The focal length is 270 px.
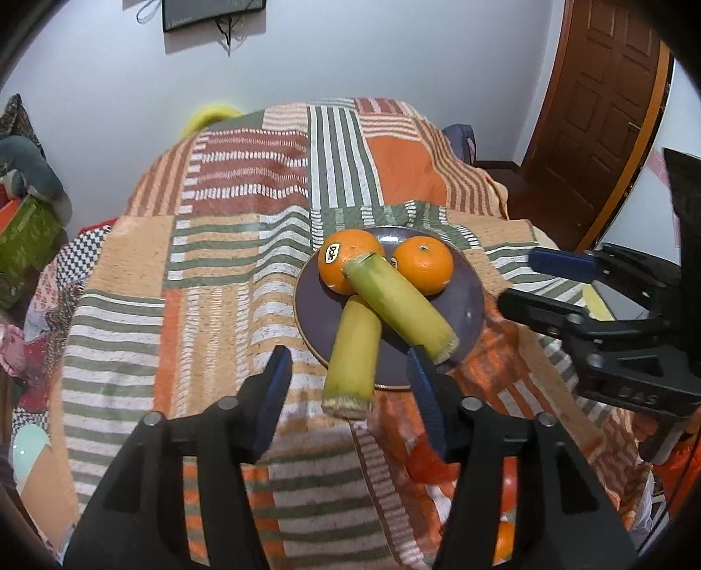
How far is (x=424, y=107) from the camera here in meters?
1.207

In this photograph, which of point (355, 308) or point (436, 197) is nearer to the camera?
point (355, 308)

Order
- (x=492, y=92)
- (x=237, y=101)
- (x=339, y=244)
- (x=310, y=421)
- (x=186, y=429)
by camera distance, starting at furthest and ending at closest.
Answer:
1. (x=492, y=92)
2. (x=237, y=101)
3. (x=339, y=244)
4. (x=310, y=421)
5. (x=186, y=429)

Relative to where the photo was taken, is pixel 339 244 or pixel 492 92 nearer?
pixel 339 244

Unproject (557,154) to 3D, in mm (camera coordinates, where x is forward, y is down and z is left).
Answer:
(1352, -934, -1500)

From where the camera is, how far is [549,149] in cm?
140.5

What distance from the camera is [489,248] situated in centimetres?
32.2

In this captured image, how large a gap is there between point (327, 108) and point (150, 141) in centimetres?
92.2

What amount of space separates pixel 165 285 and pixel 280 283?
0.149 m

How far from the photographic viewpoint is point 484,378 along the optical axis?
0.701 ft

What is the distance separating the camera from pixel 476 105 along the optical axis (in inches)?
50.32

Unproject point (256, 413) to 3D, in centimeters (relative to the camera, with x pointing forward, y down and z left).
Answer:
(7.5, 4.2, 3.0)

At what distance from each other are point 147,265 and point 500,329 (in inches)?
15.85

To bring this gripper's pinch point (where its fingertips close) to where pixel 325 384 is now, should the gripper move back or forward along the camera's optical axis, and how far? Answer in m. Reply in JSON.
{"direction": "forward", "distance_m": 0.047}

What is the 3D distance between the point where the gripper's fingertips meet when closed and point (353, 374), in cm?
5.3

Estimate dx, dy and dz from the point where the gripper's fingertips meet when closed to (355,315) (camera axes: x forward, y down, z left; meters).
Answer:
(0.091, -0.008, -0.004)

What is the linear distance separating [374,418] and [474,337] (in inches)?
4.59

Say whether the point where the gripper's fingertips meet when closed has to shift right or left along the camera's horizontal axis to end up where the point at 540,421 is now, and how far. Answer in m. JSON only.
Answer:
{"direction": "right", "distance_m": 0.061}

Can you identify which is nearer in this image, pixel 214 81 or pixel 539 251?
pixel 539 251

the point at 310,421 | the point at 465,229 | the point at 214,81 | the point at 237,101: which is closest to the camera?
the point at 310,421

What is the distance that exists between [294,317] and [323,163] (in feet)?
0.870

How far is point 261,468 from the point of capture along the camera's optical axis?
6.64 inches

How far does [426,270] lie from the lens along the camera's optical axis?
0.247 meters

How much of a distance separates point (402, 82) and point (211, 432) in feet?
4.821

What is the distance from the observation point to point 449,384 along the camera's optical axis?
88mm

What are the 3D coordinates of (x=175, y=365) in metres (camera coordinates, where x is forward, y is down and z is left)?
(0.214, 0.081, 0.173)

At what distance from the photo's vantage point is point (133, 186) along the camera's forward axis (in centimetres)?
90.3
